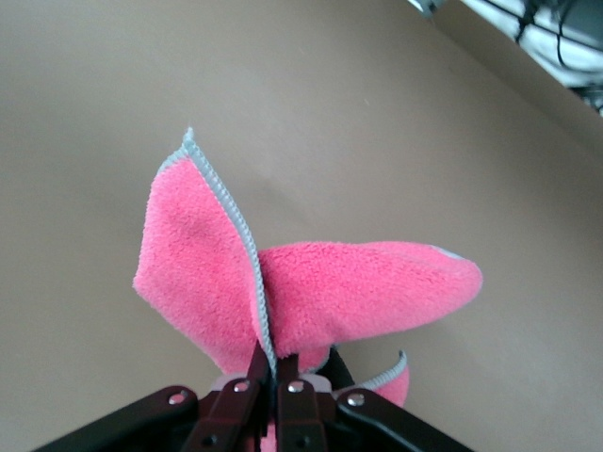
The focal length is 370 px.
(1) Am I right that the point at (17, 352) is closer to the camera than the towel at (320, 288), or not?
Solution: Nope
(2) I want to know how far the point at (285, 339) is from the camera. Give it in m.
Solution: 0.151 m
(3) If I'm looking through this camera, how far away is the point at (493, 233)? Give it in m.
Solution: 0.403 m
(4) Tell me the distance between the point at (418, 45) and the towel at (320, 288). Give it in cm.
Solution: 37.2 cm
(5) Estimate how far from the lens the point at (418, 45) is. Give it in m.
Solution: 0.416 m
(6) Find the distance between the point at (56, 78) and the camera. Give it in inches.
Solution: 16.8 in
